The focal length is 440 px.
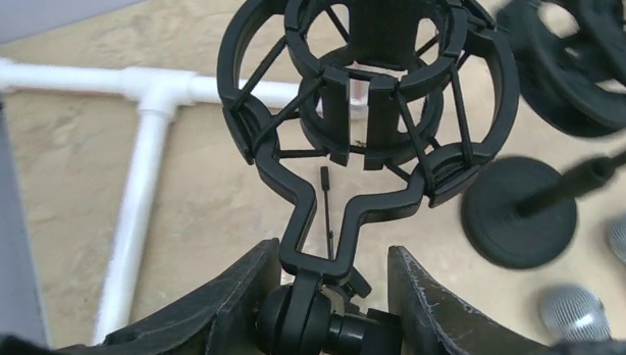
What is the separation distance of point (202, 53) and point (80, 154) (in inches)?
6.17

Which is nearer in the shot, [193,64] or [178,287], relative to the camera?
[178,287]

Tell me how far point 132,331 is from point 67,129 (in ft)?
1.454

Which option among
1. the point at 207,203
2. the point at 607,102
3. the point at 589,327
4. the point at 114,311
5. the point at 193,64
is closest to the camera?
the point at 607,102

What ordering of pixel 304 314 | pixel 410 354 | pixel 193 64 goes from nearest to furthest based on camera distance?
pixel 410 354 → pixel 304 314 → pixel 193 64

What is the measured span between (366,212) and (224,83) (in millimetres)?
62

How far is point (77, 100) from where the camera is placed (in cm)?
46.9

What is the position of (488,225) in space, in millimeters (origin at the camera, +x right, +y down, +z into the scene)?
(162, 45, 390)

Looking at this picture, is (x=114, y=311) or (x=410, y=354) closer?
(x=410, y=354)

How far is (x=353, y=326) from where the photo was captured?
0.350 ft

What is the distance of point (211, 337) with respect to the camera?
3.03 inches

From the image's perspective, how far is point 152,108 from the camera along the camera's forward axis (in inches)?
16.84

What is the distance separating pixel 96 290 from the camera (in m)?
0.420

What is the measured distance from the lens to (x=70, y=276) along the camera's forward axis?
42.6 centimetres

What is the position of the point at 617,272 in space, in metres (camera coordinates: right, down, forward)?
(0.286, 0.090, 0.384)

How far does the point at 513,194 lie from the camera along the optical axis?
0.395 meters

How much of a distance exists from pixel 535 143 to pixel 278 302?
0.391 metres

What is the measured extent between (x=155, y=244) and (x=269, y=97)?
6.88 inches

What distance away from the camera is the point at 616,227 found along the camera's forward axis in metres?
0.367

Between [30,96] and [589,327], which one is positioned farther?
[30,96]

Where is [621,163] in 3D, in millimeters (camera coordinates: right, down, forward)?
(189, -8, 251)

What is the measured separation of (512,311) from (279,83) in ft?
1.001

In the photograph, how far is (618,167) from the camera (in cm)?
25.5
